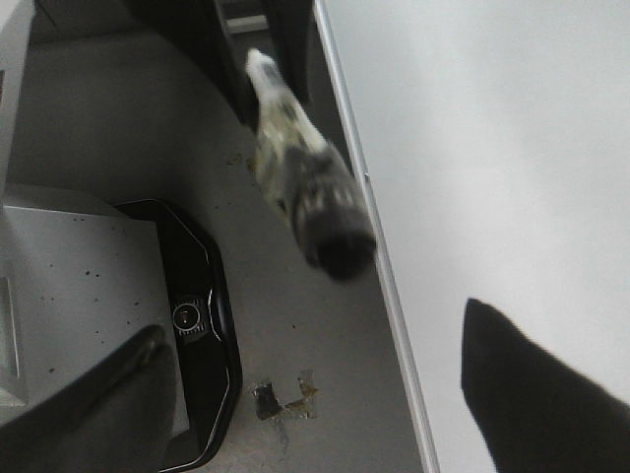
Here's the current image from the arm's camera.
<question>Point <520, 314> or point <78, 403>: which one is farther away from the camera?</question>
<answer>Point <520, 314></answer>
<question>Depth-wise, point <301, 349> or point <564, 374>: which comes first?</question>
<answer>Point <564, 374></answer>
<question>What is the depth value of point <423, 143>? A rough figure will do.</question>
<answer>39 cm</answer>
